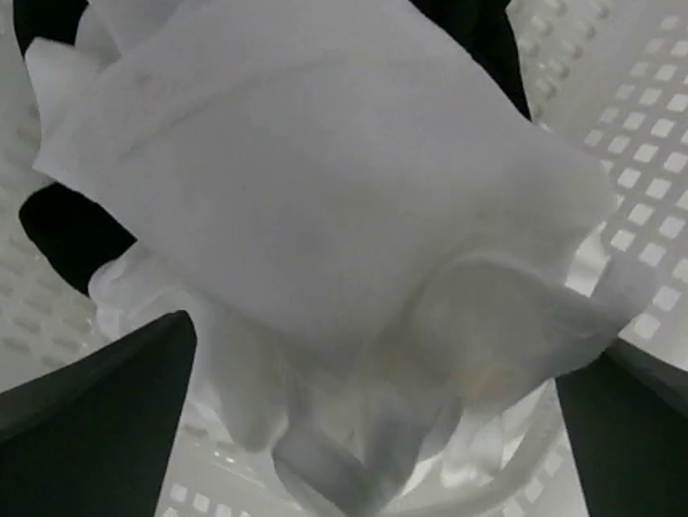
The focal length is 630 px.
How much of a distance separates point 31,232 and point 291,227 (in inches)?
5.40

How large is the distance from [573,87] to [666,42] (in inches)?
1.52

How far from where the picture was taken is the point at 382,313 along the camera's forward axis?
0.123 meters

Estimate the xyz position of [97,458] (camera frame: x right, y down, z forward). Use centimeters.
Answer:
(-4.0, 3.2, 10.3)

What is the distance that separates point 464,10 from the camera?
0.159 metres

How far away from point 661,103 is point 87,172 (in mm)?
192

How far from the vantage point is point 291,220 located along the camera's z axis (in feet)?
0.414

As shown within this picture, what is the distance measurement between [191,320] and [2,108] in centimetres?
13.8

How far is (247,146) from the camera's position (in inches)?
5.00

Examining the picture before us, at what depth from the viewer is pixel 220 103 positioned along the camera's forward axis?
12.7 centimetres

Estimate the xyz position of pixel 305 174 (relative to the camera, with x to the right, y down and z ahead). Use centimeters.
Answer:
(-0.7, -1.6, 12.3)

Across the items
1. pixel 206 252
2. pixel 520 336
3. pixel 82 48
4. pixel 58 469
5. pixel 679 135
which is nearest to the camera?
pixel 58 469

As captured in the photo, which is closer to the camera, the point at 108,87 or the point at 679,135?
the point at 108,87

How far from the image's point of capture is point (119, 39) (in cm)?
15.2

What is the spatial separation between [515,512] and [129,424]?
0.436ft

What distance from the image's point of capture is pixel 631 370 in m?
0.103

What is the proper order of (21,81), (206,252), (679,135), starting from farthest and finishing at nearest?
(21,81) > (679,135) > (206,252)

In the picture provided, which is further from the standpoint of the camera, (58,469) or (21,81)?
(21,81)

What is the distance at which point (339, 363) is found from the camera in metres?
0.127

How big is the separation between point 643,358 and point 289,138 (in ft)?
0.253

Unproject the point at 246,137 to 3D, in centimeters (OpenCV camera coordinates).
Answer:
(-1.9, -2.4, 12.7)

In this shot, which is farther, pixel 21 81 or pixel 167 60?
pixel 21 81

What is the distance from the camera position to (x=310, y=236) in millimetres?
125
